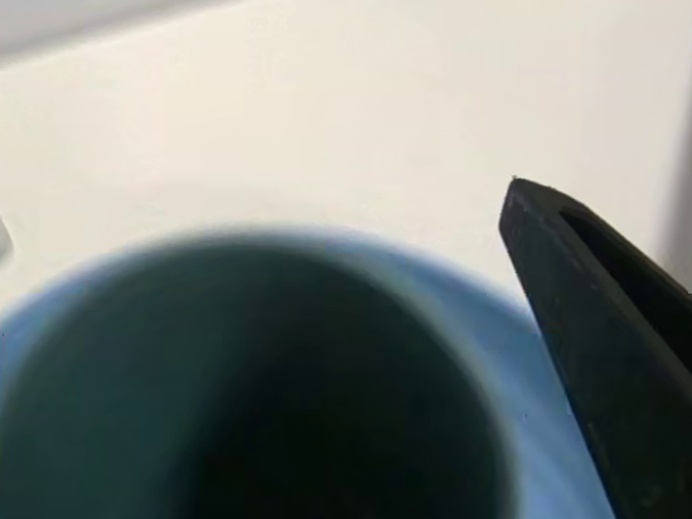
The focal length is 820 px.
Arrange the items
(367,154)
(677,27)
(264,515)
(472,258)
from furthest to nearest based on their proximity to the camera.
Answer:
(677,27), (367,154), (472,258), (264,515)

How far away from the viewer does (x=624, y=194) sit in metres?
0.284

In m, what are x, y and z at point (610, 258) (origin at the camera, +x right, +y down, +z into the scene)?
(0.033, 0.000, 0.114)

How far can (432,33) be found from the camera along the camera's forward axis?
32.8cm

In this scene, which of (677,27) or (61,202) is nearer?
(61,202)

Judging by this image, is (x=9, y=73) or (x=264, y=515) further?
(x=9, y=73)

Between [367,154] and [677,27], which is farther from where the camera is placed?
[677,27]

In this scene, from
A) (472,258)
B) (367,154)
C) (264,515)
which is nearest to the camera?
(264,515)

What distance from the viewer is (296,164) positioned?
0.943ft

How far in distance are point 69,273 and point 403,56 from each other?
0.501 feet

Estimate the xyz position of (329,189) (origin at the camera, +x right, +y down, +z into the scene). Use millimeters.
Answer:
(-7, -24, 282)

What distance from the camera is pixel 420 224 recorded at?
0.903ft

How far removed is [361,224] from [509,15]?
118mm

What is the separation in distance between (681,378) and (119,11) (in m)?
0.284

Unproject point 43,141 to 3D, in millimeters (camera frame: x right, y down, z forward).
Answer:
(-114, -45, 291)

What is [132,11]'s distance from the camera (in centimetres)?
32.4

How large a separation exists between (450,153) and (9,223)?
15.5cm

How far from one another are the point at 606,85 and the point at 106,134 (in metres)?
0.181

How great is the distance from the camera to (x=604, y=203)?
0.925 feet

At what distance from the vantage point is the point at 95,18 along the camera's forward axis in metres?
0.318

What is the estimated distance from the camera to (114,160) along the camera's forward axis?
0.287m

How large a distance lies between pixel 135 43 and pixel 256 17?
0.051 metres

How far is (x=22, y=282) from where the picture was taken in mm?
256
